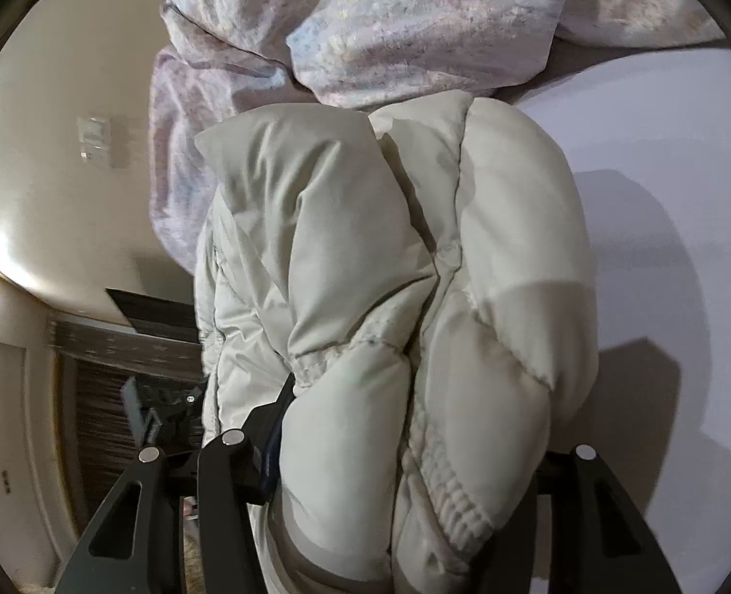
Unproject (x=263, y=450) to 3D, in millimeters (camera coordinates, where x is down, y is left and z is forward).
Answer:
(45, 30, 77)

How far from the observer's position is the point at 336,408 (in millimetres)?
70

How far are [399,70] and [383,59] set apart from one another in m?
0.016

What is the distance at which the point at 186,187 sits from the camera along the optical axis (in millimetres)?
397

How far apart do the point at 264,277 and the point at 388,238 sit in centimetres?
5.4

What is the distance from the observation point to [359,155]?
0.085m

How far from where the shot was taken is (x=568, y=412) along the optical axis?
62 mm

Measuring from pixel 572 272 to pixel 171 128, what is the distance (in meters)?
0.481

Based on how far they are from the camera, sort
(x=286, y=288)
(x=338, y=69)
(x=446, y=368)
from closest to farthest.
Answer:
(x=446, y=368)
(x=286, y=288)
(x=338, y=69)

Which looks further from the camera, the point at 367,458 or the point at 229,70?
the point at 229,70

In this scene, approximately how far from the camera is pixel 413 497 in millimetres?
59

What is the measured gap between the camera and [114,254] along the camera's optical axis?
94.1 centimetres

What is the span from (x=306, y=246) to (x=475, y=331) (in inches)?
2.11

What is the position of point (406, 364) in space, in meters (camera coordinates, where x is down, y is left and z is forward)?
(0.018, -0.011, 0.079)

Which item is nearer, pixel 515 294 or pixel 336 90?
pixel 515 294

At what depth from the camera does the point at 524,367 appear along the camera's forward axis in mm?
62

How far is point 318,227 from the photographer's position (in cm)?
8.5

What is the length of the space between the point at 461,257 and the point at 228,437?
0.299ft

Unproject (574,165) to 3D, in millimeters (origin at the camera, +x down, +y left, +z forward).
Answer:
(-83, -130, 140)

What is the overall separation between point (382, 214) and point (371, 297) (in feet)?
0.081

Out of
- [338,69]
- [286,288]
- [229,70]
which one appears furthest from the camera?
[229,70]

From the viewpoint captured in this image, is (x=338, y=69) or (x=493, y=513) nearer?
(x=493, y=513)

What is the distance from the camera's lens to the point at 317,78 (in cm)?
21.2
